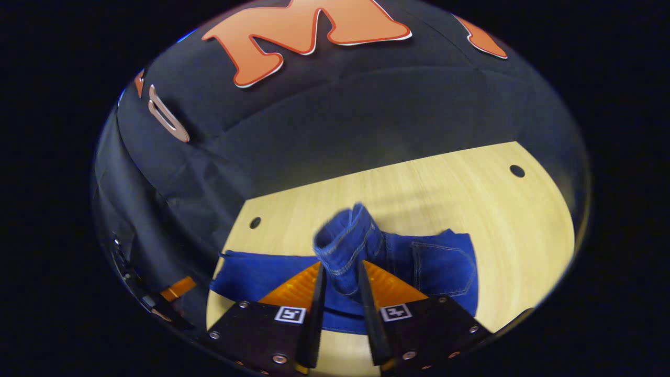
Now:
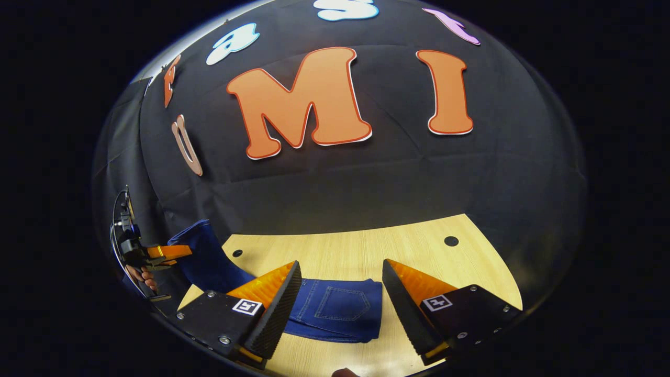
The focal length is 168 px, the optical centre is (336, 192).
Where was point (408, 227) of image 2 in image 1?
[460, 155]
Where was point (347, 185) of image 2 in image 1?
[387, 96]
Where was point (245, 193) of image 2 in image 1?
[246, 140]
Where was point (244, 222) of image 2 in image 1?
[254, 180]
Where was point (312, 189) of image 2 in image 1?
[339, 109]
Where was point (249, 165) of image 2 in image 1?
[242, 97]
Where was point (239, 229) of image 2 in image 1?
[251, 190]
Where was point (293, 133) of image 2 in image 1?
[299, 39]
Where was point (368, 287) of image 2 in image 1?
[444, 236]
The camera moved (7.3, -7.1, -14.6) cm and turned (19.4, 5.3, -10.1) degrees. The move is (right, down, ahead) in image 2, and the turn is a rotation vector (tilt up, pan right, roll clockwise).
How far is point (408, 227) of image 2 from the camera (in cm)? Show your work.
In image 1: (460, 155)
Lens distortion: too large to triangulate
Depth by eye ~ 59.2 cm
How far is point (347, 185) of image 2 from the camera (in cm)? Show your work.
In image 1: (387, 96)
Lens distortion: too large to triangulate
Depth by eye ~ 49.1 cm
